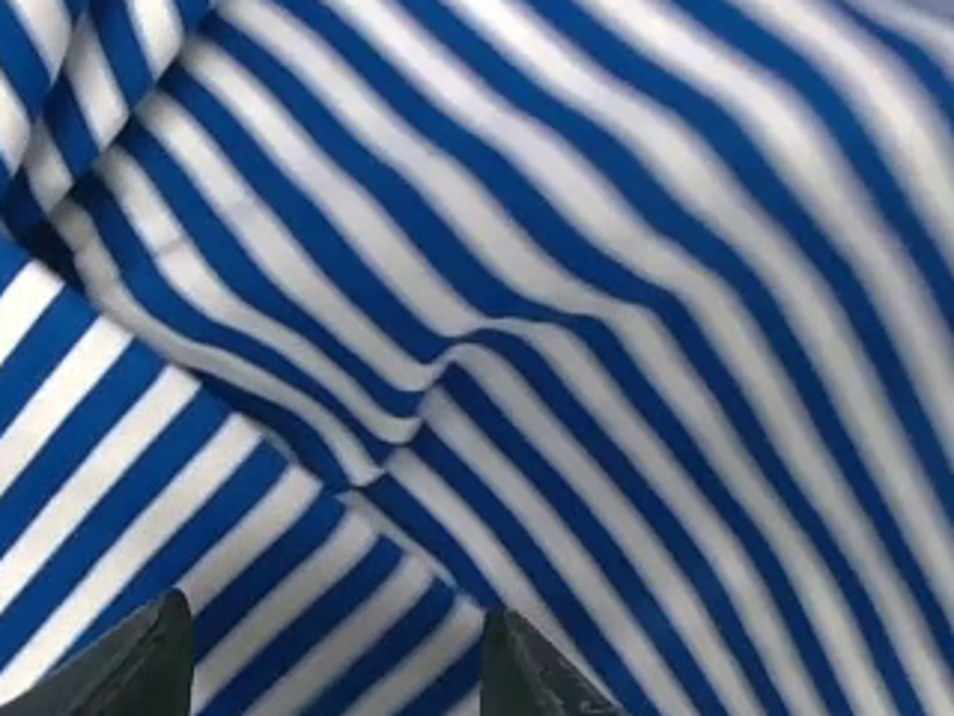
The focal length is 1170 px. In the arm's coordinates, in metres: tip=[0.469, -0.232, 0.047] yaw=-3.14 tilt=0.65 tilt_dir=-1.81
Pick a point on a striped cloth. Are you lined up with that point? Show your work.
Striped cloth: at (320, 293)
Going straight down, the gripper lands at: (318, 588)
Error right in the image ~ 0.000 m
Error up in the image ~ 0.041 m
Image right, in the arm's axes = (cos(yaw), sin(yaw)) = (cos(-3.14), sin(-3.14)) = (-1.000, -0.002)
Image up, in the arm's axes = (-sin(yaw), cos(yaw)) = (0.002, -1.000)
Move = error right * image right + error up * image up = 0.000 * (-1.000, -0.002) + 0.041 * (0.002, -1.000) = (0.000, -0.041) m
New position = tip + move = (0.469, -0.232) + (0.000, -0.041) = (0.469, -0.273) m
Length of the move = sqrt(0.000**2 + (-0.041)**2) = 0.041 m
Lined up (within 0.02 m)? 0.041 >= 0.02, so no
